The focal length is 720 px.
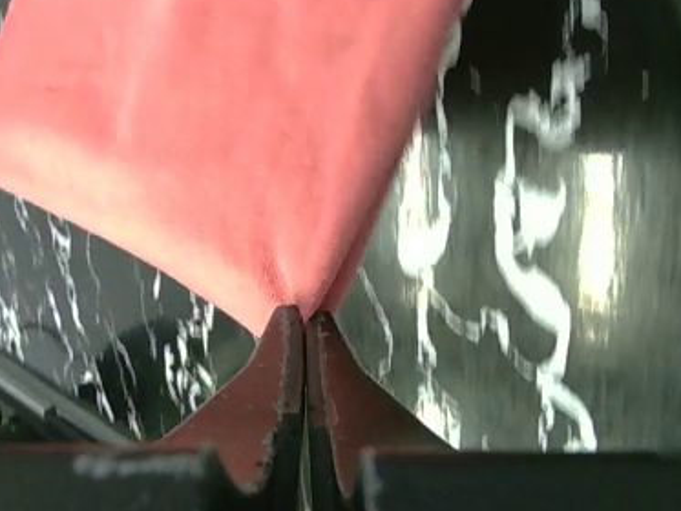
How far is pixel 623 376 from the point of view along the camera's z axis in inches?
8.40

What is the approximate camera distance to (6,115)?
30.0 cm

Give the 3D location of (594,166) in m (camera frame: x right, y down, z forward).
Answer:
(0.069, -0.024, 0.197)

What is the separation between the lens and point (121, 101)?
0.868 ft

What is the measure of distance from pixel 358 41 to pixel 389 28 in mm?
11

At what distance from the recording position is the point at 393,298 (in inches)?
10.46

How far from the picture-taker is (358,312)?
0.282m

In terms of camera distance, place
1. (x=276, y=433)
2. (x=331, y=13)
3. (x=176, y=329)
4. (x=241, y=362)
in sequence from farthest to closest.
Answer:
1. (x=176, y=329)
2. (x=241, y=362)
3. (x=331, y=13)
4. (x=276, y=433)

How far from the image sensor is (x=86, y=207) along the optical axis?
0.258 m

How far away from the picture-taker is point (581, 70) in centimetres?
18.9

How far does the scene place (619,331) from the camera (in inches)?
8.23

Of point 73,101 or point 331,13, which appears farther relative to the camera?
point 73,101

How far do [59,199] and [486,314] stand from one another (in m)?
0.164

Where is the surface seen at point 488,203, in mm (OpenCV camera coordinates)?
(46, -16, 224)

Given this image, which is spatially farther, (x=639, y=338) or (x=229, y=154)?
(x=229, y=154)

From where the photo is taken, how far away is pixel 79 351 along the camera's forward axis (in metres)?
0.492

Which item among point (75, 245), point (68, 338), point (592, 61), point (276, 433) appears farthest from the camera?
point (68, 338)

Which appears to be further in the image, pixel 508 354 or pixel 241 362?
pixel 241 362

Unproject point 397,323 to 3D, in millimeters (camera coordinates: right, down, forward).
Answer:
(21, 25, 270)

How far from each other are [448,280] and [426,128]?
0.052m

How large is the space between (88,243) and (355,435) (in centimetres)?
37.5

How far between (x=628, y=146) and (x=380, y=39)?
7.4cm

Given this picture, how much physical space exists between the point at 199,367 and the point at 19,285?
0.223 meters
